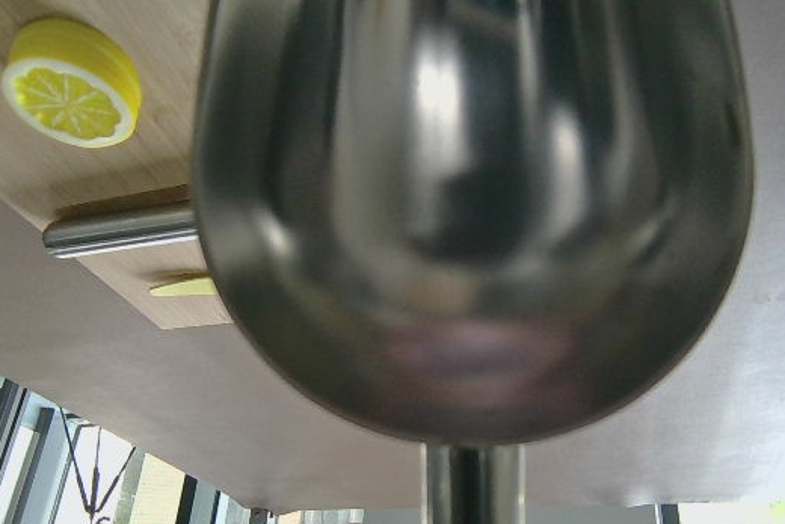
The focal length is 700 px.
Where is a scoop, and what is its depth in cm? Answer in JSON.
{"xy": [471, 183], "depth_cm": 8.3}
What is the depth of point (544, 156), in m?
0.084
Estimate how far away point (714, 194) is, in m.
0.100
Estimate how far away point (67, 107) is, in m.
0.332
